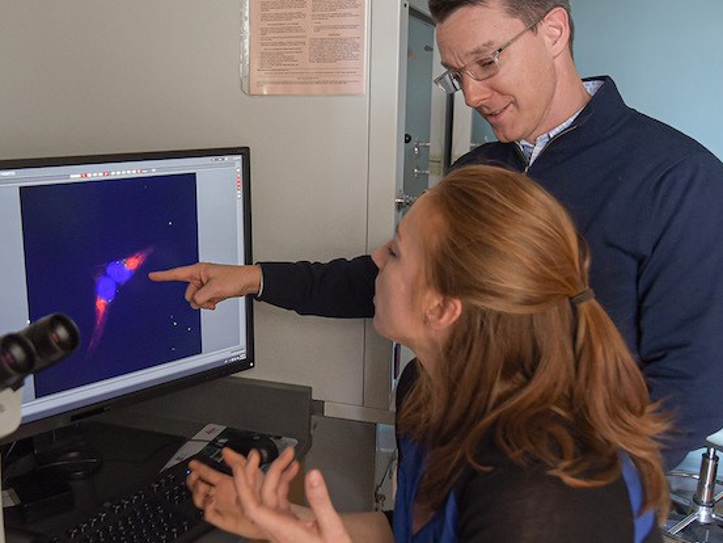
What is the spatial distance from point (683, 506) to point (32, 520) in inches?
94.3

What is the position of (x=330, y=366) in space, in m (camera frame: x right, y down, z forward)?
(-0.06, 0.20, 1.55)

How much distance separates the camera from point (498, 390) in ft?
3.03

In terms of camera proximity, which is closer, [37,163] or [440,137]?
[37,163]

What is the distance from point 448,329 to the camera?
97cm

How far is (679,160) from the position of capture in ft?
3.90

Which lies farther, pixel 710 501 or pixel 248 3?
pixel 710 501

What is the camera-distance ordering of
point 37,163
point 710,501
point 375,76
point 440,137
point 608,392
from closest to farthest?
1. point 608,392
2. point 37,163
3. point 375,76
4. point 710,501
5. point 440,137

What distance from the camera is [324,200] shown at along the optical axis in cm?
149

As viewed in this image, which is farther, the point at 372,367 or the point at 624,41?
the point at 624,41

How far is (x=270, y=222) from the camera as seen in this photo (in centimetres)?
153

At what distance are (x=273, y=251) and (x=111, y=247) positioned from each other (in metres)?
0.36

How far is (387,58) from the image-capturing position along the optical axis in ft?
4.60

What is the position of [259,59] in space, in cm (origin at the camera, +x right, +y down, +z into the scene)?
(-20, -41, 146)

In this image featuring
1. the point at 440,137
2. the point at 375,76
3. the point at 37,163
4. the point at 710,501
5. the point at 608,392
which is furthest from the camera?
the point at 440,137

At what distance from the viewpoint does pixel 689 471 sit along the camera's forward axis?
296cm

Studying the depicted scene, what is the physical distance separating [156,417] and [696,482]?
2.29m

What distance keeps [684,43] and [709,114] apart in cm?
28

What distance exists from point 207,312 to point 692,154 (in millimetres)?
896

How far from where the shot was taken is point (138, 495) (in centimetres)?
120

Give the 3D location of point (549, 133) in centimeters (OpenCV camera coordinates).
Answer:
(34, -25, 134)

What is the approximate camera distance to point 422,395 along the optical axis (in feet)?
3.54

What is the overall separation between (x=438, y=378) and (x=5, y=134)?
45.1 inches
